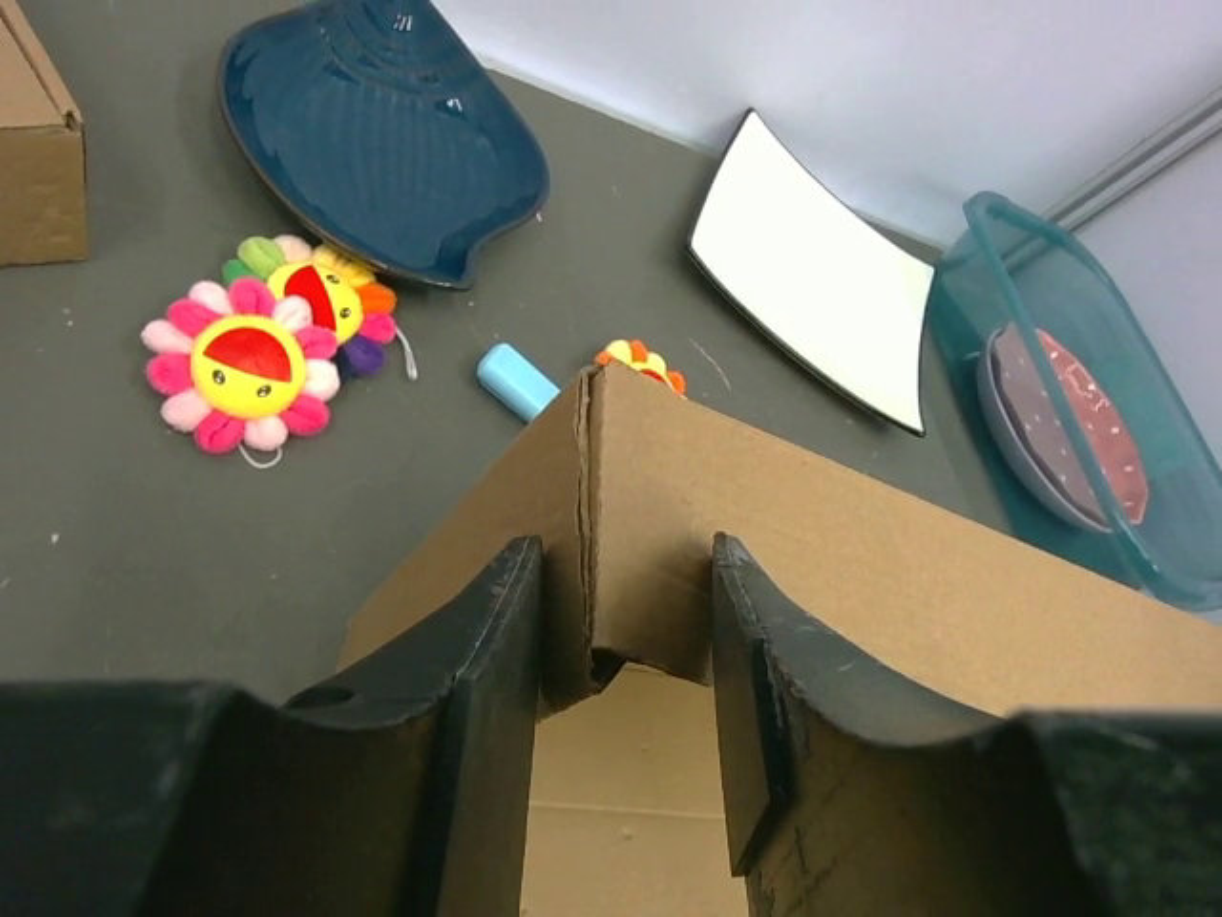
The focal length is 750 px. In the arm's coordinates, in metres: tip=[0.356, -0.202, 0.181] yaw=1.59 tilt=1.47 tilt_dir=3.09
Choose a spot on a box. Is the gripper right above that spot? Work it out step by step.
Box: pixel (41, 115)
Where the gripper would land: (625, 555)
Gap right in the image ≈ -0.158 m
Gap up in the image ≈ 0.153 m
Image right, in the arm's axes = (cos(yaw), sin(yaw)) = (cos(1.59), sin(1.59)) = (-0.019, 1.000)
Image up, in the arm's axes = (-sin(yaw), cos(yaw)) = (-1.000, -0.019)
Move = gap right × image right + gap up × image up = -0.158 × (-0.019, 1.000) + 0.153 × (-1.000, -0.019) = (-0.150, -0.161) m
New position = tip + move = (0.356, -0.202) + (-0.150, -0.161) = (0.206, -0.363) m
Distance to move = √((-0.150)² + (-0.161)²) = 0.220 m
Lined up (within 0.02 m)? 0.220 ≥ 0.02, so no
